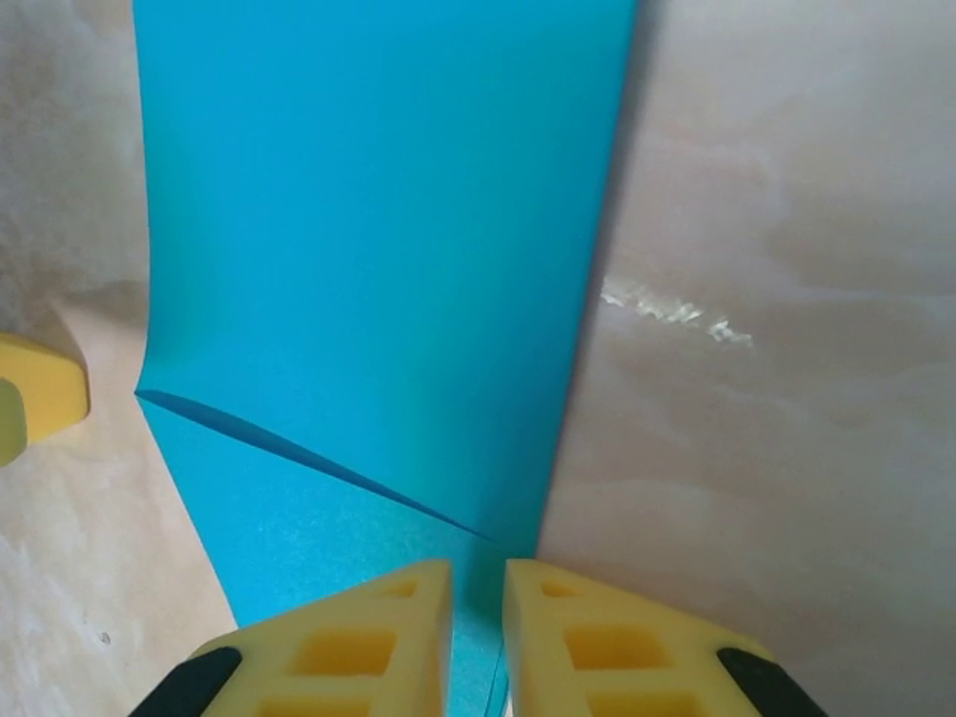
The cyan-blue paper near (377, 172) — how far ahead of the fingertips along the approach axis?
33mm
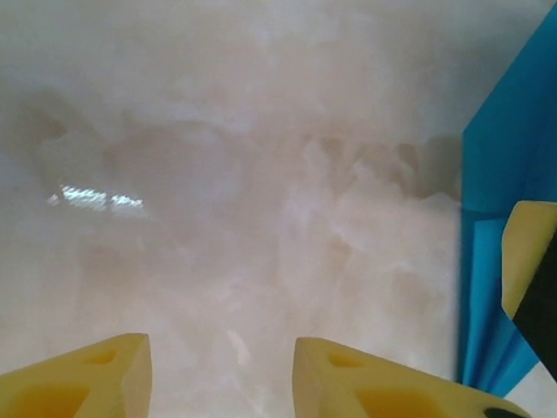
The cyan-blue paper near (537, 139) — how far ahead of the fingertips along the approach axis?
135mm
